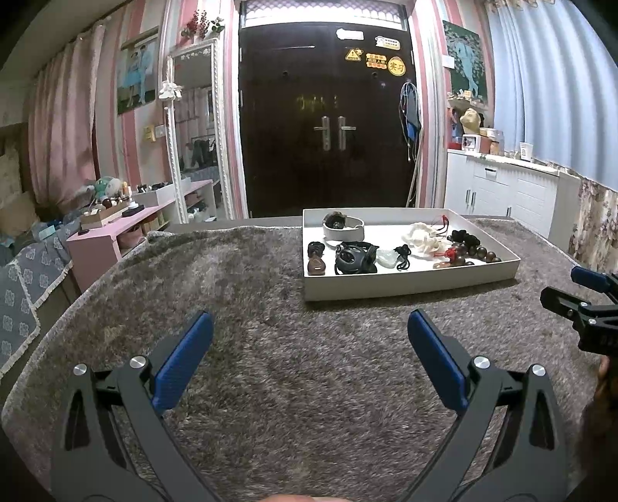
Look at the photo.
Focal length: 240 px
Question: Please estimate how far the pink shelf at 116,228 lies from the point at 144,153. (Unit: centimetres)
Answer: 78.6

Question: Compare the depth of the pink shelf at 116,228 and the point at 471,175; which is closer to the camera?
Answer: pink shelf at 116,228

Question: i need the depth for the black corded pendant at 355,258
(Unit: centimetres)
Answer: 28.2

